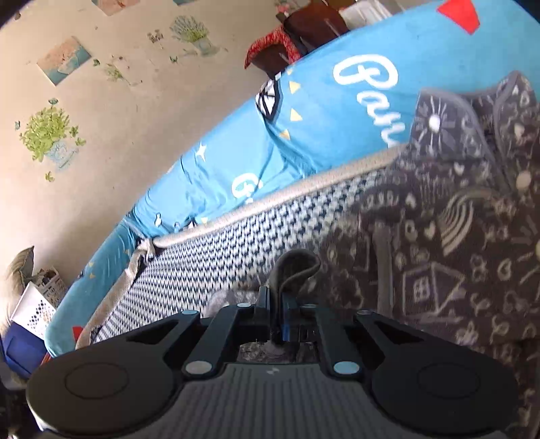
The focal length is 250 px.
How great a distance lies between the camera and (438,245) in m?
0.146

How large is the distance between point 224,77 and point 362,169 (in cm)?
162.7

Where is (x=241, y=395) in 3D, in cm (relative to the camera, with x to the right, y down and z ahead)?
(-0.7, 3.5, 4.7)

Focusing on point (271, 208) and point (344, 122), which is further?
point (271, 208)

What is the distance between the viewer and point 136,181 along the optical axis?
4.053 ft

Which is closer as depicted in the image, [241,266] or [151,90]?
[241,266]

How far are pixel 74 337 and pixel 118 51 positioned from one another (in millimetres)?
1629

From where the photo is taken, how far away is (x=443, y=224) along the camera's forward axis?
151 mm

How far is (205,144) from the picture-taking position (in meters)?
0.490

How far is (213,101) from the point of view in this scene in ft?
4.800

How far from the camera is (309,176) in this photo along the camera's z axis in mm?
376

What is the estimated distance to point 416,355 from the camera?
5.5 centimetres

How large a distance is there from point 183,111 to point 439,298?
1609mm

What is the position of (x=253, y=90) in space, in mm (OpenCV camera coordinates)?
(-134, -1044, 1614)

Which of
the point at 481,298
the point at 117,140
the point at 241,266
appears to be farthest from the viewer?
the point at 117,140

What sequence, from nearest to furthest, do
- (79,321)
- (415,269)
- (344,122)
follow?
(415,269), (344,122), (79,321)

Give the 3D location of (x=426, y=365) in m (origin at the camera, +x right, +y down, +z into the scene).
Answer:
(0.040, 0.034, 0.050)

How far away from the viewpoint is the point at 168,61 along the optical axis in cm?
127.3

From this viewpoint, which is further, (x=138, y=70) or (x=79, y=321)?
(x=138, y=70)

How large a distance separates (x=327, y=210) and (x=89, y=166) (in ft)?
4.460

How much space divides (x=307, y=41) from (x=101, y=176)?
1377 millimetres

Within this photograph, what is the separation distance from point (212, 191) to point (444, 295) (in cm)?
48.7

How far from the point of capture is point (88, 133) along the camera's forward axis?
105.3cm
